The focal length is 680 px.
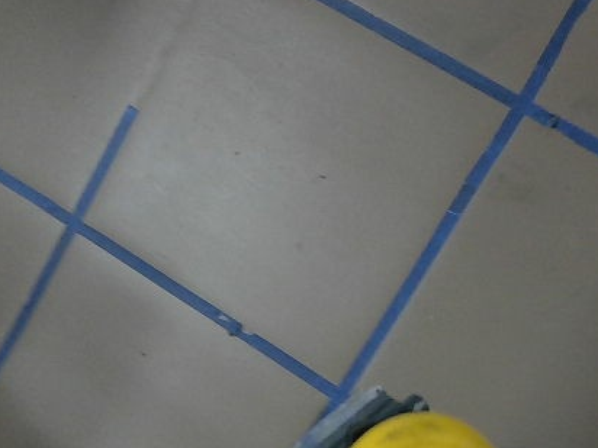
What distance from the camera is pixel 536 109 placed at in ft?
1.445

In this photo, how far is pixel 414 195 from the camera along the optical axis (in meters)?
0.466

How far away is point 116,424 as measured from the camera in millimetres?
539

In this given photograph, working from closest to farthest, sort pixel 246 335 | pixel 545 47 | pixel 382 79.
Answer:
pixel 545 47, pixel 382 79, pixel 246 335

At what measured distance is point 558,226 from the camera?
438 mm

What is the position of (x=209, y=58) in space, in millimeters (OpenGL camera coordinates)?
(-64, 121, -508)

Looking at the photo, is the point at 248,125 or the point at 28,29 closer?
the point at 248,125

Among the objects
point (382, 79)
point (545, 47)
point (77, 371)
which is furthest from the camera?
point (77, 371)

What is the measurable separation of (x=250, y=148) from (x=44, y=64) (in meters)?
0.181

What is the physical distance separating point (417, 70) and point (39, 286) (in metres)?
0.337

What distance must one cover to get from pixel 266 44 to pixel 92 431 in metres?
0.329

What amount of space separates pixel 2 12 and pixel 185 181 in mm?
202

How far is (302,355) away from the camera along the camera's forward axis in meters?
0.493

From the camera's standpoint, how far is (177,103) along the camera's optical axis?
516 mm

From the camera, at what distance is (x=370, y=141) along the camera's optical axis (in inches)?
18.67

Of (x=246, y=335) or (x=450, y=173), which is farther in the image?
(x=246, y=335)

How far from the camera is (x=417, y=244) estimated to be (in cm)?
46.6

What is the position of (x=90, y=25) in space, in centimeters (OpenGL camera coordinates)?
(-15.6, 15.0, -53.5)

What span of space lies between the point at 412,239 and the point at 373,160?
6.3 centimetres

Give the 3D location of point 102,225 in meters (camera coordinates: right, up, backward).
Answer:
(-0.150, -0.001, -0.538)

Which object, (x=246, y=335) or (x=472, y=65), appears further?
(x=246, y=335)

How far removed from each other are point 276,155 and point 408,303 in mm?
143

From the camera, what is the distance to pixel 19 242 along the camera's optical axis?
559 millimetres
